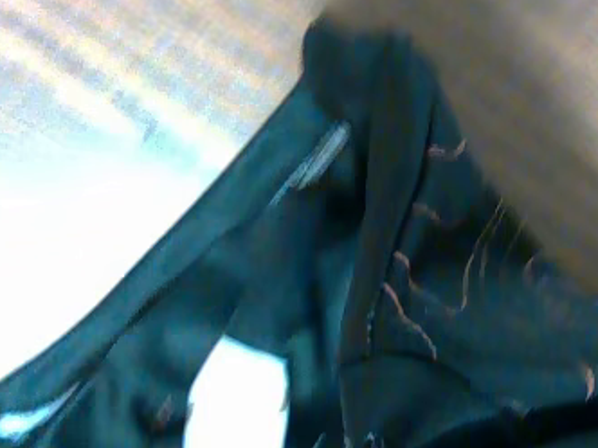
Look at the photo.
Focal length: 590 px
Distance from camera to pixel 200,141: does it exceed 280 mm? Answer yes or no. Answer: No
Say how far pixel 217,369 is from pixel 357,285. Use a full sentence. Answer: A string stretched from pixel 217,369 to pixel 357,285 would measure 51 mm.
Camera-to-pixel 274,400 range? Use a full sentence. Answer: Pixel 274,400 appears at a camera distance of 179 mm.
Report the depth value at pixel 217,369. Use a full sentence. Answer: Relative to the camera, pixel 217,369 sits at a depth of 182 mm.
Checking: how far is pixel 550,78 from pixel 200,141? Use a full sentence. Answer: The vector from pixel 550,78 to pixel 200,141 has a length of 113 mm.
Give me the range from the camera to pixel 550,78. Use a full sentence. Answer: The z-distance from the camera to pixel 550,78 is 183 mm.
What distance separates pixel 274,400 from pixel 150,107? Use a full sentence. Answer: Taking depth into account, pixel 274,400 and pixel 150,107 are 98 mm apart.
